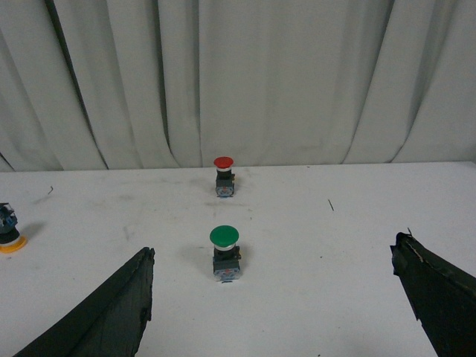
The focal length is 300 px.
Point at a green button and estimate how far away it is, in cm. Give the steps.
Location: (224, 236)
Opposite edges: (210, 236), (238, 236)
Size in pixels = 238 - 210 = 28 px
Actual size ~ 3.6 cm
Distance = focal length * actual size / size in pixels = 300 * 3.6 / 28 = 38.6 cm
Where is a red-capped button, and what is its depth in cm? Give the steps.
Location: (224, 161)
Opposite edges: (213, 162), (233, 162)
Size in pixels = 233 - 213 = 20 px
Actual size ~ 3.7 cm
Distance = focal length * actual size / size in pixels = 300 * 3.7 / 20 = 55.5 cm
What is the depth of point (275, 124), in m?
0.633
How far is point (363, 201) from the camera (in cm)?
57.5
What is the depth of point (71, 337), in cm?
6.3
